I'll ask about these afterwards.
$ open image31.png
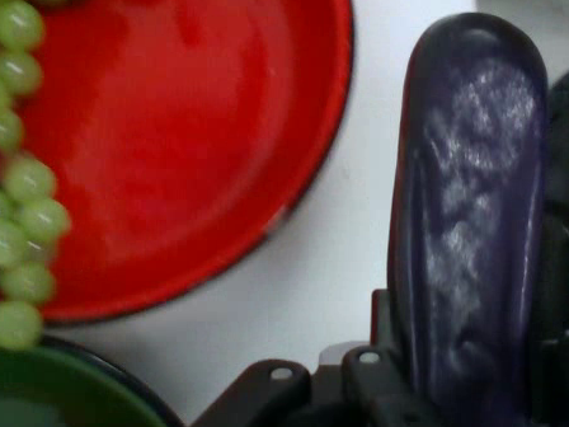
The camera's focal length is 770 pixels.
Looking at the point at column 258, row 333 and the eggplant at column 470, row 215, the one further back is the point at column 258, row 333.
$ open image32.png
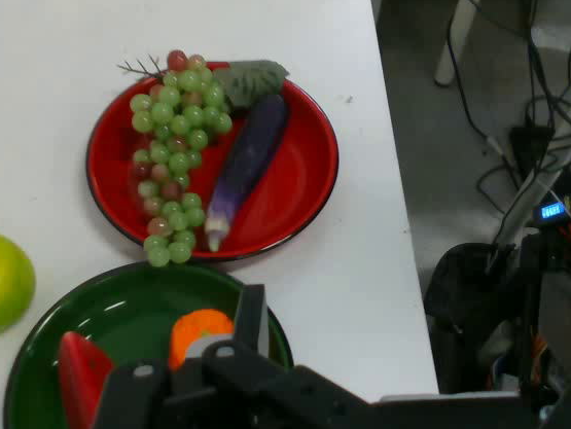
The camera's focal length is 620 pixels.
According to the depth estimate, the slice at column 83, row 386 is 435 millimeters from the camera.
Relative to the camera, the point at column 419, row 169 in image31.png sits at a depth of 170 millimeters.
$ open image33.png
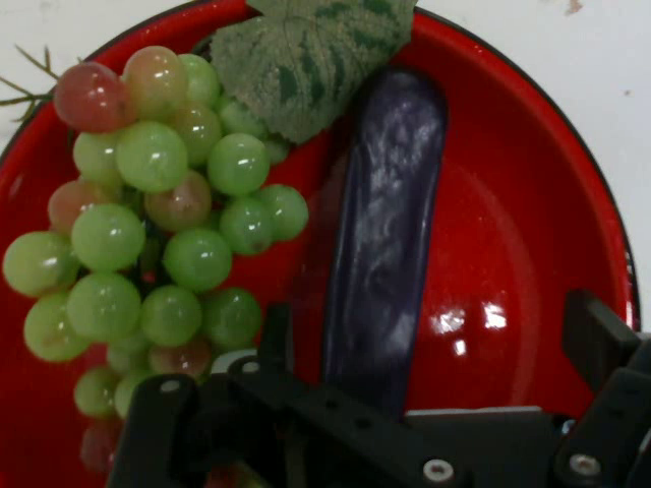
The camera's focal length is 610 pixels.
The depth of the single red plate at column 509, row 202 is 238 millimeters.
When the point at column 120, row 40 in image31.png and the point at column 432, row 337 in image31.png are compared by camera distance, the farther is the point at column 120, row 40 in image31.png.
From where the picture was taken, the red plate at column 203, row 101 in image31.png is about 351 millimeters away.
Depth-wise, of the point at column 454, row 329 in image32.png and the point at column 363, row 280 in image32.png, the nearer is the point at column 363, row 280 in image32.png.
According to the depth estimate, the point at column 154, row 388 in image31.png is 332 millimeters from the camera.
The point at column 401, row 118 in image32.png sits 1508 millimeters from the camera.
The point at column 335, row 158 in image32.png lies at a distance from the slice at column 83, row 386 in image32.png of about 304 millimeters.
